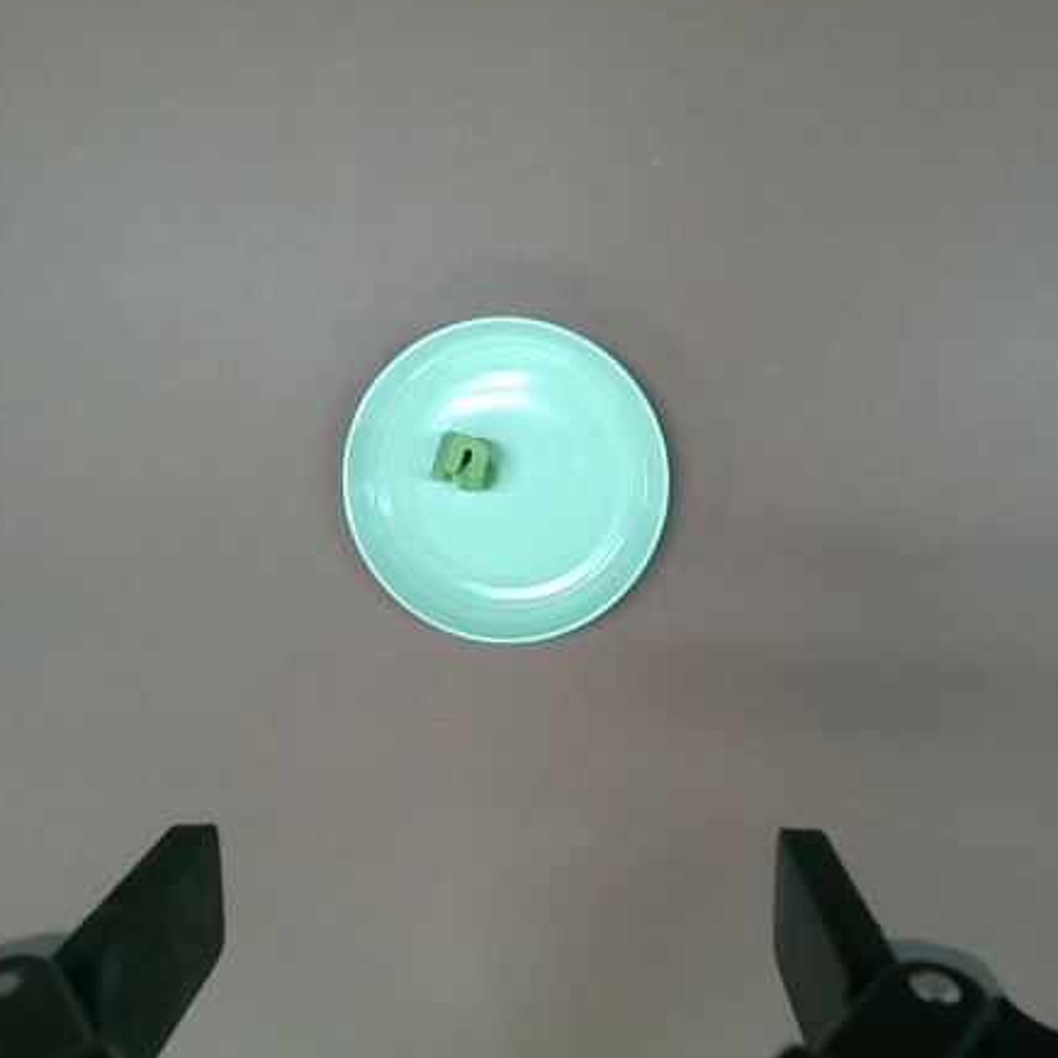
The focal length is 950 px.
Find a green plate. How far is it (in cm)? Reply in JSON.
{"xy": [519, 558], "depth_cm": 60.3}
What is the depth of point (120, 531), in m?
0.617
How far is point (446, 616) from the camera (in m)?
0.594
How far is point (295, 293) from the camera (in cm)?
59.1
